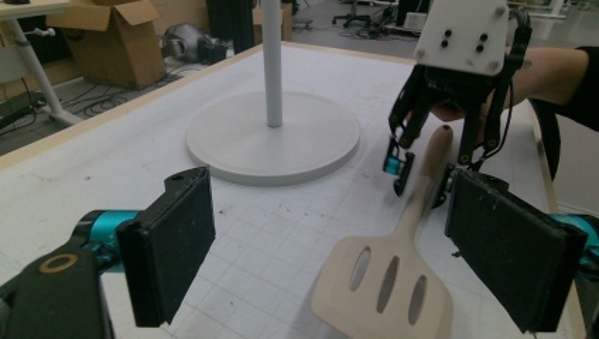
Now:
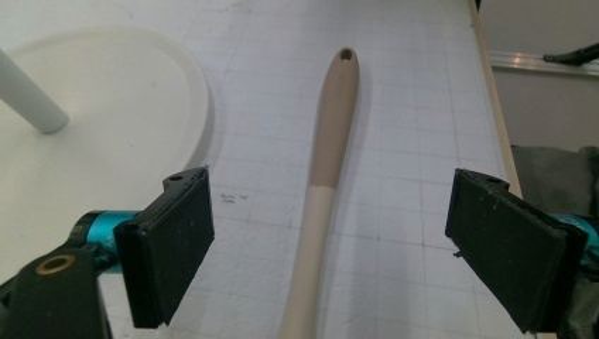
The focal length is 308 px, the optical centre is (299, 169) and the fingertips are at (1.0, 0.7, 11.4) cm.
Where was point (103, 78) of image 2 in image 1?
[301, 112]
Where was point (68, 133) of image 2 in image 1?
[281, 129]
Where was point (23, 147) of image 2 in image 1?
[258, 131]
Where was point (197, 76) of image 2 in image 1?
[353, 122]
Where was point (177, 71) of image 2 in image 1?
[342, 117]
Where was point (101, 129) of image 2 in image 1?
[299, 131]
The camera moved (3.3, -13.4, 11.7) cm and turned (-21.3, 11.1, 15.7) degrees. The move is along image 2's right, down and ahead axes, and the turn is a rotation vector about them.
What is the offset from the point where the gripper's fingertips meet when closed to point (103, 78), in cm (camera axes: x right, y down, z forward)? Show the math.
Match in image 1: (301, 112)
Lens distortion: small
Corrected for the turn = (301, 112) rotated by (21.3, -11.1, -15.7) degrees = (200, -13)
Parallax in x = 200 − 103 = 97 px
Pixels from centre = 200 − 299 = -99 px
Depth = (focal length × move right − pixels from centre × move ahead) ÷ parallax = (308 × 3.3 − (-99) × 11.7) ÷ 97 = (1016.4 − (-1158.3)) ÷ 97 = 2174.7 ÷ 97 = 22.4 cm
Right of the camera ≈ -14.4 cm
Down from the camera ≈ -6.7 cm
Offset = (right, down, depth) − fingertips = (-14.4, -6.7, 22.4) − (1.0, 0.7, 11.4) = (-15.4, -7.4, 11.0) cm
If I closed now, would that point be between the fingertips? no
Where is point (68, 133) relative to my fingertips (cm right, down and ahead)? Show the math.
Match in image 1: (281, 129)
Lens distortion: small
Corrected for the turn = (281, 129) rotated by (21.3, -11.1, -15.7) degrees = (184, 15)
Parallax in y = 15 − 133 = -118 px
Pixels from centre = 15 − 169 = -154 px
Depth = (focal length × move down − pixels from centre × move ahead) ÷ parallax = (308 × (-13.4) − (-154) × 11.7) ÷ (-118) = (-4127.2 − (-1801.8)) ÷ (-118) = -2325.4 ÷ (-118) = 19.7 cm
Right of the camera ≈ -15.0 cm
Down from the camera ≈ -2.3 cm
Offset = (right, down, depth) − fingertips = (-15.0, -2.3, 19.7) − (1.0, 0.7, 11.4) = (-16.0, -3.0, 8.3) cm
If I closed now, would that point be between the fingertips? no
